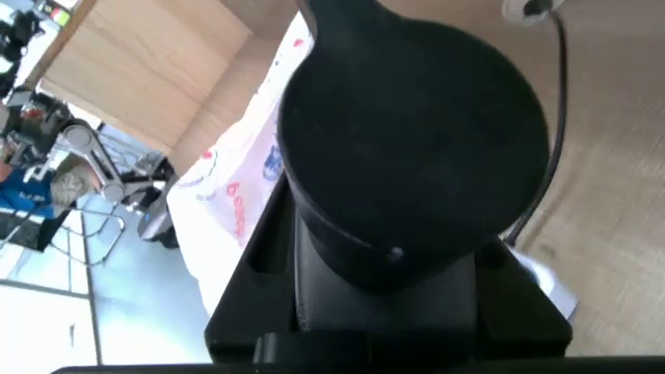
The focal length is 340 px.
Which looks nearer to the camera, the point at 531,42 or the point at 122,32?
the point at 531,42

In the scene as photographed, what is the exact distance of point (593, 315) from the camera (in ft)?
0.633

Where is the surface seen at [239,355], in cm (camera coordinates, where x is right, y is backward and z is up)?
(-1.8, -6.5, -3.3)

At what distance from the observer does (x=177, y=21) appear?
0.656m

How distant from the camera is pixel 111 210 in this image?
278.8 centimetres

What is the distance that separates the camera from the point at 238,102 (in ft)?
2.127

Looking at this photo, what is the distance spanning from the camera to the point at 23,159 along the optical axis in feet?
4.768

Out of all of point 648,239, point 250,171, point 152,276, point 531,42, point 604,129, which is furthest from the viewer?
point 152,276

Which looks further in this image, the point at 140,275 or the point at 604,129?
the point at 140,275

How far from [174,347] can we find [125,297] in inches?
29.30

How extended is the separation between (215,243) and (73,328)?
261.3cm

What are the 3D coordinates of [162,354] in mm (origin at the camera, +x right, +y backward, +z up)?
(-804, -1608, -809)

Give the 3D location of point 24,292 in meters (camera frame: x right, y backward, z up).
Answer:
(-2.098, -2.306, -0.735)

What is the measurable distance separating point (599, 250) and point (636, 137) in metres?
0.085

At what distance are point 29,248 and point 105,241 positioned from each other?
18.74 inches

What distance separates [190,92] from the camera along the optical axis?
2.348 ft

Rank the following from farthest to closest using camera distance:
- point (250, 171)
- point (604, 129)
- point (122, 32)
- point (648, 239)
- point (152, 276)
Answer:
point (152, 276) → point (122, 32) → point (250, 171) → point (604, 129) → point (648, 239)

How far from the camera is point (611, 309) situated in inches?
7.48

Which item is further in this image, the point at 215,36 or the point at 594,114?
the point at 215,36

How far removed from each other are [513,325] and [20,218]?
299.2 cm

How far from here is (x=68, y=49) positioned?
59.0 cm

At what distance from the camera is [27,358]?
79.10 inches

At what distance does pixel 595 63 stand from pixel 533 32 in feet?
0.240
